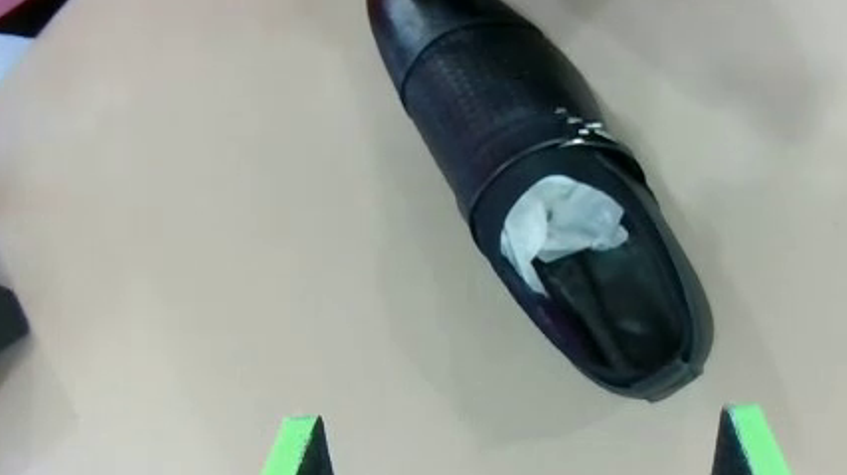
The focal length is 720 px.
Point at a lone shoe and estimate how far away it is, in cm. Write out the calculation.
Pixel: (543, 209)
Edges: (463, 214), (609, 137)
Size in pixels = sqrt((609 - 463)^2 + (214 - 137)^2) = 165 px
True size: about 7.4 cm
Depth = focal length * true size / size in pixels = 720 * 7.4 / 165 = 32.3 cm
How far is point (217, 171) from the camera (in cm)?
43.9
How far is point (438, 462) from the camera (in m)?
0.414
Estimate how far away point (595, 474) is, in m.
0.397
